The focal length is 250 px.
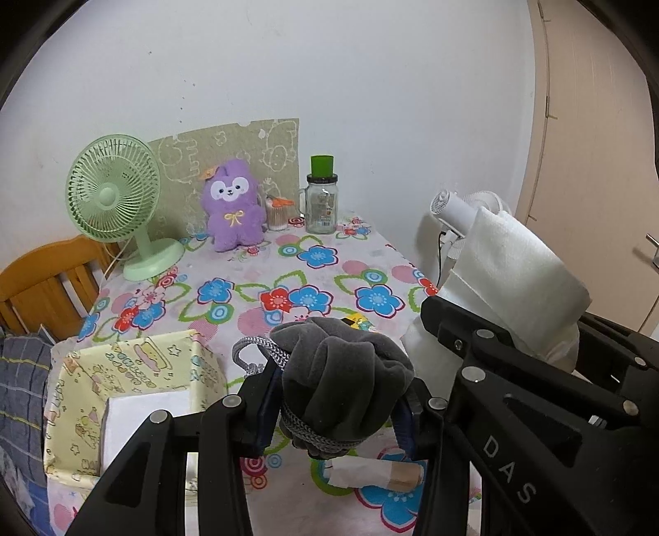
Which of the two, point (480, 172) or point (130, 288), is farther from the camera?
point (480, 172)

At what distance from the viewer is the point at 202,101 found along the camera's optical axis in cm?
42.8

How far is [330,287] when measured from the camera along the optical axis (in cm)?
43.8

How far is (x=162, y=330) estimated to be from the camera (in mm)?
341

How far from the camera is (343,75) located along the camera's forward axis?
1.628 feet

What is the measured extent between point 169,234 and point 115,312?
11.87 inches

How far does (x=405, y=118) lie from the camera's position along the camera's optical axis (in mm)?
621

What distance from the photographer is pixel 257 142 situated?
0.547 metres

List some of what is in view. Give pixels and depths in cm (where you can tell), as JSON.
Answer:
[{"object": "green desk fan", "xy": [113, 193]}, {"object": "purple plush", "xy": [232, 205], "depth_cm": 51.1}, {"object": "flowered table", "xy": [312, 264], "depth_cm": 49.9}, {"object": "bunched grey fleece pouch", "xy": [341, 379], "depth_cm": 7.7}, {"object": "small swab holder", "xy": [276, 212], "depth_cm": 59.3}, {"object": "rolled white bandage", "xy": [370, 473], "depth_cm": 18.7}]

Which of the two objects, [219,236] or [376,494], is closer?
[376,494]

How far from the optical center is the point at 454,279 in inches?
4.41

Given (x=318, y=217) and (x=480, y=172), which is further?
(x=480, y=172)

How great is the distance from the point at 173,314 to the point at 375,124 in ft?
2.270

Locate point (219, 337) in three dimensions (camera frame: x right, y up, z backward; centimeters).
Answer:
(-16.4, -7.2, -33.9)

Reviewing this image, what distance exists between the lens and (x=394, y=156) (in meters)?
0.691

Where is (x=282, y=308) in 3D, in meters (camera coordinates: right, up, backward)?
(-0.077, -0.032, -0.392)

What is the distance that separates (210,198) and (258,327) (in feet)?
1.141

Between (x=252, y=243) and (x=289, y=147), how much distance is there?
0.276 metres
